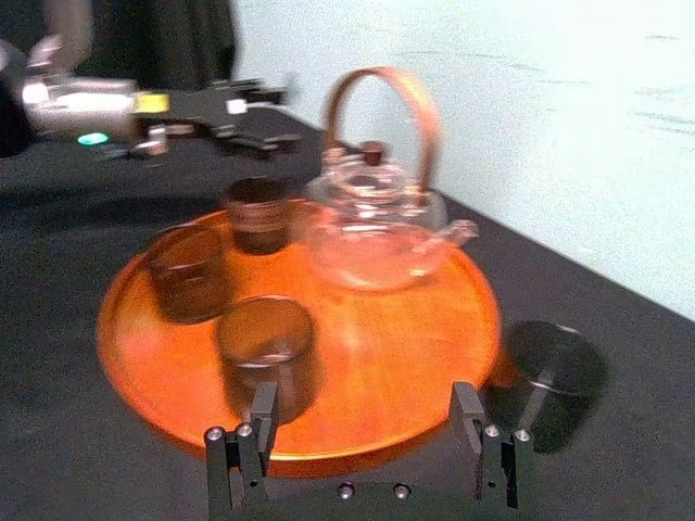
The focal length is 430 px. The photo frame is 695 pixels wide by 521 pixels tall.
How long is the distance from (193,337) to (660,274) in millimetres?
446

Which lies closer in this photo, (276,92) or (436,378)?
(436,378)

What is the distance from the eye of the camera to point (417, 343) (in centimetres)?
34.7

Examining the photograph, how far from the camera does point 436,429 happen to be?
273 mm

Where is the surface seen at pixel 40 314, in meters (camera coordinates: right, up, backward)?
(-0.263, -0.040, -0.361)

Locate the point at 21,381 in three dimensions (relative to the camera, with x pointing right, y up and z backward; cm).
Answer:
(-23.5, -8.2, -30.3)

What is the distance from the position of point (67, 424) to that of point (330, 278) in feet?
0.76

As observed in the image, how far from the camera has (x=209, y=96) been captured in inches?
16.52

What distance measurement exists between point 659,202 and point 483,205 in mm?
210

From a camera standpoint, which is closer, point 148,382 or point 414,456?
point 414,456

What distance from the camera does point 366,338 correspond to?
13.82 inches

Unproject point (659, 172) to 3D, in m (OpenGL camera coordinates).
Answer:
(0.290, 0.089, -0.396)

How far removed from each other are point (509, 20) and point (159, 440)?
0.52 meters

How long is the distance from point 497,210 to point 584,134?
5.69 inches

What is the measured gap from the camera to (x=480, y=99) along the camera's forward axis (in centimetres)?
53.2

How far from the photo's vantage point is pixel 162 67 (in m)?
0.99

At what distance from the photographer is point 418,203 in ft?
1.21

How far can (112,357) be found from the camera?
30.8 centimetres

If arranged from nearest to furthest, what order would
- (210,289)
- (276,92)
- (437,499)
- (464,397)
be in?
(437,499), (464,397), (210,289), (276,92)

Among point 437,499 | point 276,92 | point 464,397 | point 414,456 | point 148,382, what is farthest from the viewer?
point 276,92

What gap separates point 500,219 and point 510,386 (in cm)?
33.0

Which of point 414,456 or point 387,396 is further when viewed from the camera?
point 387,396

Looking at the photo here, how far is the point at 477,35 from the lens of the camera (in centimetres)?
50.7
